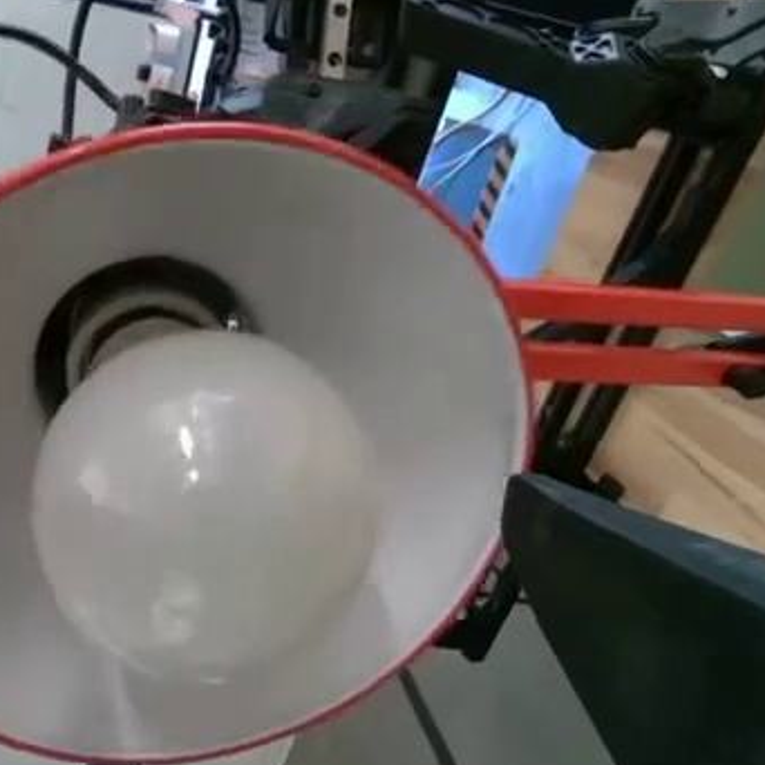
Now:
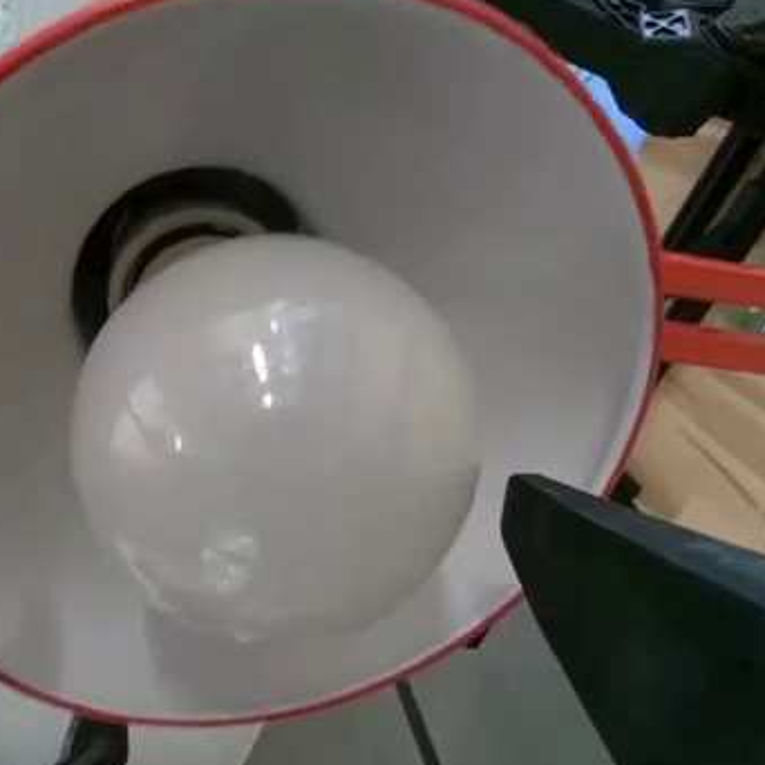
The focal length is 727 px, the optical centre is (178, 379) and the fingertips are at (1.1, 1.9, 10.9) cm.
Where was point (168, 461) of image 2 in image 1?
[116, 530]
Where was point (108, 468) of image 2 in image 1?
[65, 535]
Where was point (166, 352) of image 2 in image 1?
[111, 435]
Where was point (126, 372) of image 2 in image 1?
[77, 452]
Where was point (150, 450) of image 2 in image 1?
[100, 521]
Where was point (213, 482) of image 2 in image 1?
[155, 547]
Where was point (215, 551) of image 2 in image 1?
[163, 607]
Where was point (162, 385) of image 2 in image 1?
[107, 465]
